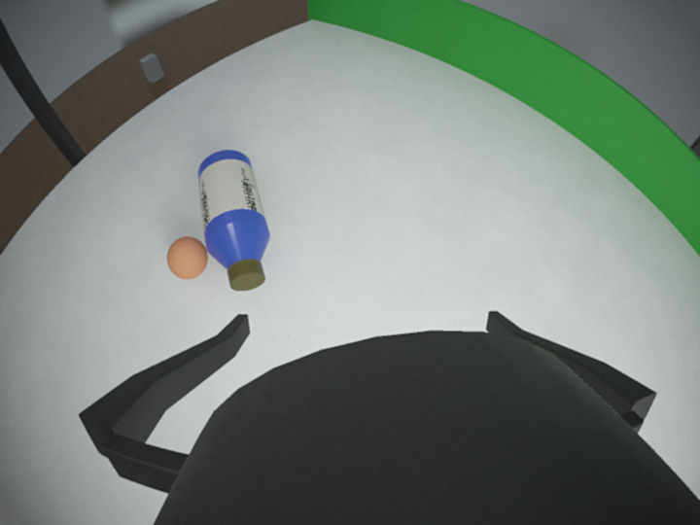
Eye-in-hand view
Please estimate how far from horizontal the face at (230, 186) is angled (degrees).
17 degrees
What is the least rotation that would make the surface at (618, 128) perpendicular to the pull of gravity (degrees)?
90 degrees
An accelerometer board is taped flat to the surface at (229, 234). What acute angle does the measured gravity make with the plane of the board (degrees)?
58 degrees
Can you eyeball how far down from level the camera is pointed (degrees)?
64 degrees
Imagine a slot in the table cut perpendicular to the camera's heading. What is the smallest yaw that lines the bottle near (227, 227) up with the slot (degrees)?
69 degrees
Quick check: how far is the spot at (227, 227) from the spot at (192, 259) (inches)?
2 inches
